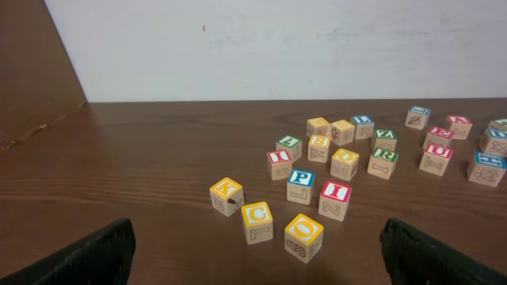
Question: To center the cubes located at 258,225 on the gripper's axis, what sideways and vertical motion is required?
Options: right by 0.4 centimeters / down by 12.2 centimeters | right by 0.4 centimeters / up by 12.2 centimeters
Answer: right by 0.4 centimeters / down by 12.2 centimeters

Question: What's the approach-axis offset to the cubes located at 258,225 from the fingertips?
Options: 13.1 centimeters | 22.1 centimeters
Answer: 13.1 centimeters

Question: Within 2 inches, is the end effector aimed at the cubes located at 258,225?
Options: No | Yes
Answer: No

